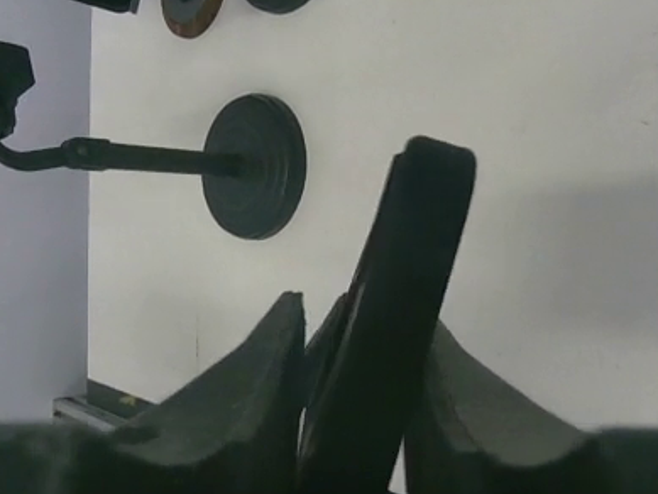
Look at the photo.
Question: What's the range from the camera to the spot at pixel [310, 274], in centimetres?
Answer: about 48.1 cm

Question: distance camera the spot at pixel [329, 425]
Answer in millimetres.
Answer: about 99 mm

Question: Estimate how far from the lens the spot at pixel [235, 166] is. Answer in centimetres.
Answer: about 50.6 cm

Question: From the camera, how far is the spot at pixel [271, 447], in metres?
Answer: about 0.089 m

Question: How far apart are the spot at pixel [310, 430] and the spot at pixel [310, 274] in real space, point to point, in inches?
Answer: about 15.0 in

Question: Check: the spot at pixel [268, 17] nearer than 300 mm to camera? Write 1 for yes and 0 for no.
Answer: 0

